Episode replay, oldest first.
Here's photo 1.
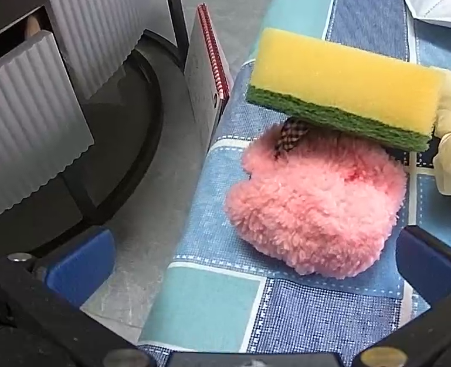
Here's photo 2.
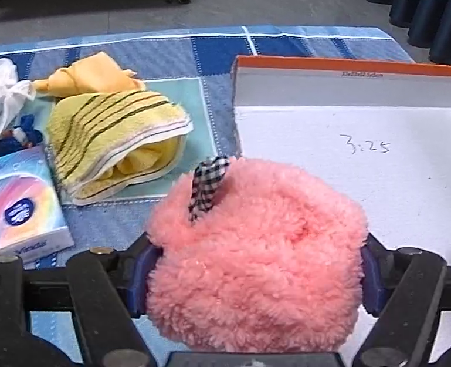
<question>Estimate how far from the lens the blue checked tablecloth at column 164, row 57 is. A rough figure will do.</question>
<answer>16 inches</answer>
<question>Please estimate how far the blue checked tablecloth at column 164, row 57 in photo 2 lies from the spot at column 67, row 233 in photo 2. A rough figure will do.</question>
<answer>8 inches</answer>
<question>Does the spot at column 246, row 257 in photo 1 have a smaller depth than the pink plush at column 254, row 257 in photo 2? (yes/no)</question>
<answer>No</answer>
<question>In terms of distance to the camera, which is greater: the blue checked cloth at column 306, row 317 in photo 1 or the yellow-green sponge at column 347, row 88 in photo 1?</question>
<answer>The blue checked cloth</answer>
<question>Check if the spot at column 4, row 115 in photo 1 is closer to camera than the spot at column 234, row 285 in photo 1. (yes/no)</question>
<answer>No</answer>
